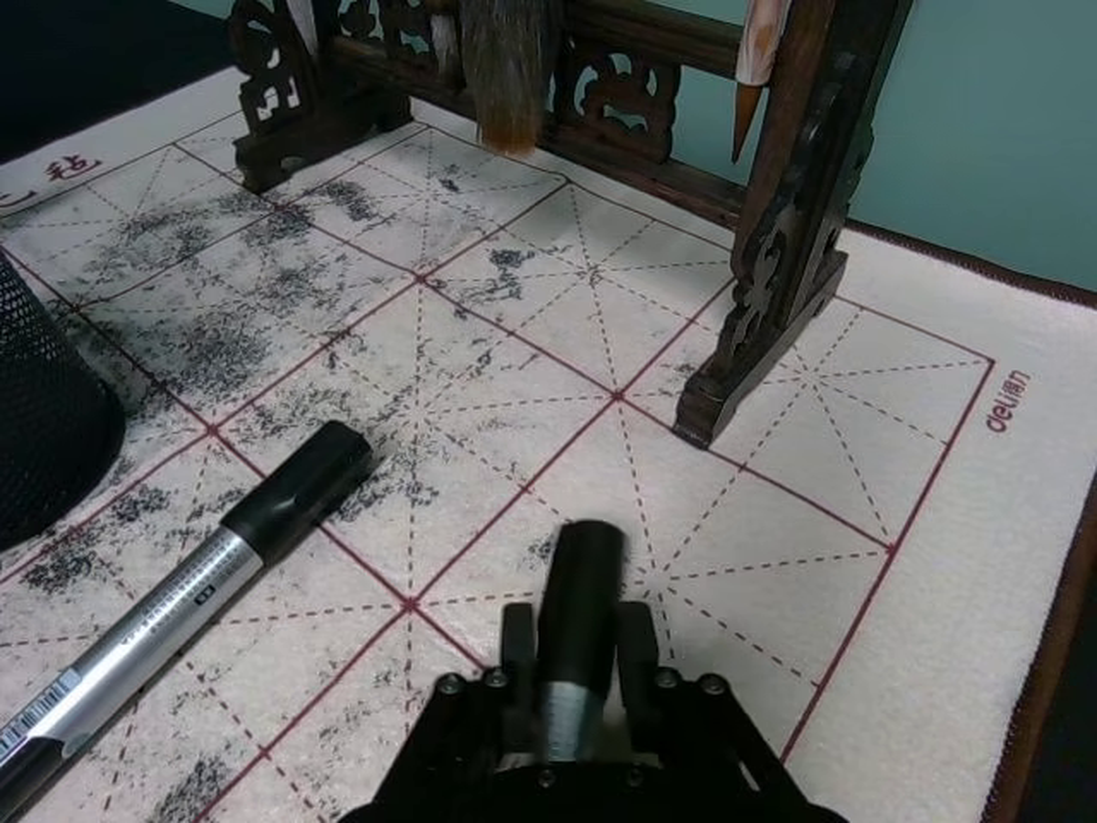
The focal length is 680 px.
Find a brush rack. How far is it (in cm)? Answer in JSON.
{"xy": [311, 107], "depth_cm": 32.7}
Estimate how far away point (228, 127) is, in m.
0.367
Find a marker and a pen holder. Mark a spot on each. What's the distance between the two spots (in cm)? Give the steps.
Marker: pixel (326, 470), depth ≈ 20.1 cm
Pen holder: pixel (62, 424), depth ≈ 20.4 cm
Offset in the image plane ≈ 8.4 cm
Depth offset = 20.4 - 20.1 = 0.3 cm
Total distance = √(offset in the image plane² + depth offset²) = √(8.4² + 0.3²) = 8.4 cm
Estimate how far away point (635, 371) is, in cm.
24.5
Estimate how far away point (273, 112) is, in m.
0.320
